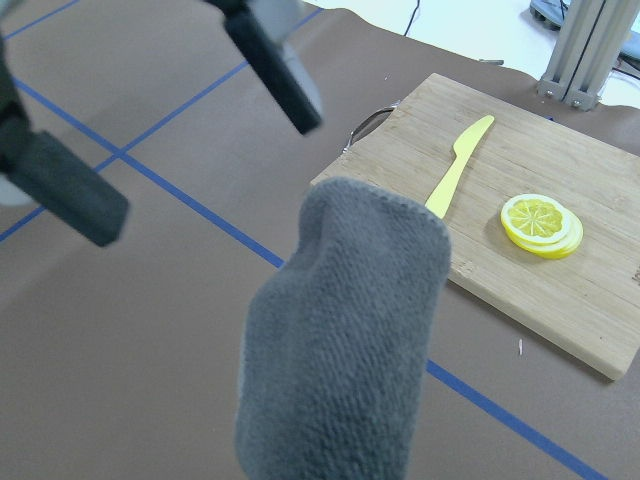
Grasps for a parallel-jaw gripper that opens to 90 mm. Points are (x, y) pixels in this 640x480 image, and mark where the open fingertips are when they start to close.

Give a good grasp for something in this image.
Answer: [[491, 211], [587, 251]]

